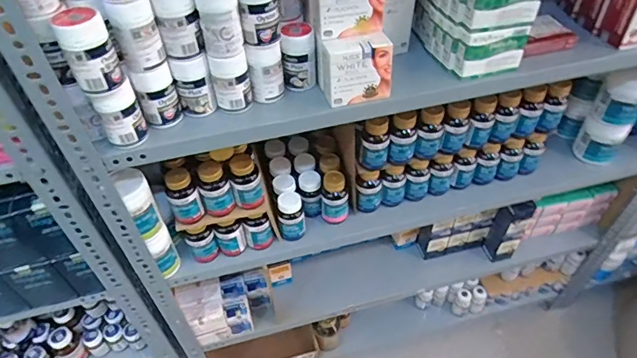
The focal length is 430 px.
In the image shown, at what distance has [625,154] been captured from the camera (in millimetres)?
1014

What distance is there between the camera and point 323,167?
885mm

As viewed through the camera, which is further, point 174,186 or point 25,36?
point 174,186

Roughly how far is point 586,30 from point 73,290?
103.4 centimetres

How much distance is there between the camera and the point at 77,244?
703mm

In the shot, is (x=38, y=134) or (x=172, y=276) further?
(x=172, y=276)

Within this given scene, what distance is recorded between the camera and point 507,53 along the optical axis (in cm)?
65.9

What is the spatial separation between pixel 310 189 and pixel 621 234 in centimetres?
100.4

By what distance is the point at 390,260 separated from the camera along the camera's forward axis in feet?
3.971

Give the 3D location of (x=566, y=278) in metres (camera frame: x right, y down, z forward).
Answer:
(0.813, 0.327, 1.424)

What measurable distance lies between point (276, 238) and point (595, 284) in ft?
3.990

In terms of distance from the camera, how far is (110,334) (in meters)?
1.022

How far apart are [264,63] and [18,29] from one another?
0.935 feet

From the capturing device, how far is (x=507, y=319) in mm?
1451

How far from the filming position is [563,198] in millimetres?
1144

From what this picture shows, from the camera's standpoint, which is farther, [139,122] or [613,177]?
[613,177]

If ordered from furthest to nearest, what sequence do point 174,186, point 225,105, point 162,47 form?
point 174,186
point 225,105
point 162,47

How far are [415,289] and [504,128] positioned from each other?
0.536 m

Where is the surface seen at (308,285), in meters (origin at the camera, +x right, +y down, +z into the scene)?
(-0.027, 0.286, 1.166)

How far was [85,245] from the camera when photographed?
711 millimetres

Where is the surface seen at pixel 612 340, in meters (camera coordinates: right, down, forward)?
(1.000, 0.550, 1.476)

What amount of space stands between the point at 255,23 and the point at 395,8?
243mm

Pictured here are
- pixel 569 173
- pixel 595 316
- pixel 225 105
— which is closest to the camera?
pixel 225 105
